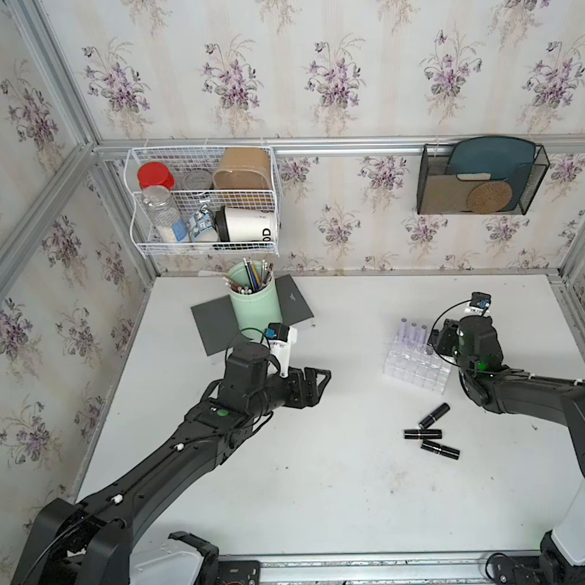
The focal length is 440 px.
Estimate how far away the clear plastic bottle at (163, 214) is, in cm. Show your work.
True span ≈ 12.4 cm
Opposite edges: (151, 186), (175, 242)
Apparent span = sqrt((175 - 151)^2 + (242 - 186)^2) = 61 px
Distance = focal length * true span / apparent span = 440 * 12.4 / 61 = 89.4 cm
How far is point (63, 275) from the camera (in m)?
0.897
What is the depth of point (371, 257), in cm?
124.0
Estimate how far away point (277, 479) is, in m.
0.879
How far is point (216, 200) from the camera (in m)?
0.955
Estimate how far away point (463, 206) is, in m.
1.017
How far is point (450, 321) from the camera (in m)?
0.896
